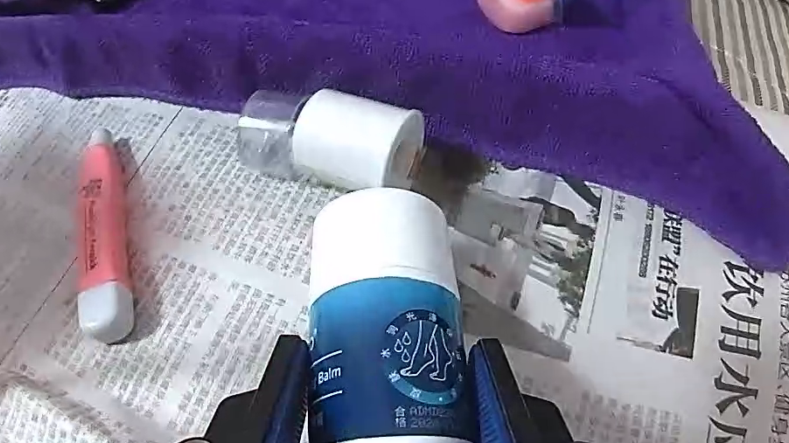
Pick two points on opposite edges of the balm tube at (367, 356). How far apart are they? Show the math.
True span ~ 3.0 cm
Edge pixels: (310, 359), (465, 352)
Apparent span = sqrt((465 - 310)**2 + (359 - 352)**2) = 155 px
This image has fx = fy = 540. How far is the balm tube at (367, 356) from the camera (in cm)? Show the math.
Distance from the camera = focal length * true span / apparent span = 540 * 3.0 / 155 = 10.5 cm
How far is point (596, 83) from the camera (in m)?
0.142
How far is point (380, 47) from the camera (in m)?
0.155
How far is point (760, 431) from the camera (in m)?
0.115
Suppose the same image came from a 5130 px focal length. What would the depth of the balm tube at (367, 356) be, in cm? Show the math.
Distance from the camera = focal length * true span / apparent span = 5130 * 3.0 / 155 = 99.3 cm
